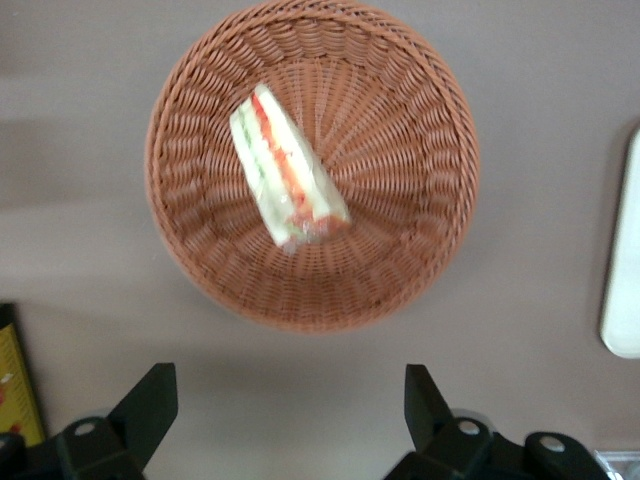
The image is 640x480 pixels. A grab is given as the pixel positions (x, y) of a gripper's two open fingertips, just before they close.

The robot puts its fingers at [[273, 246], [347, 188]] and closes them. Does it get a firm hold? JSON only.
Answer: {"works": true}

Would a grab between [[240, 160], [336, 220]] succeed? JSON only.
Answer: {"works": false, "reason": "slips"}

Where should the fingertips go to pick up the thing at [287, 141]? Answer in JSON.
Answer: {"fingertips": [[255, 225], [327, 151]]}

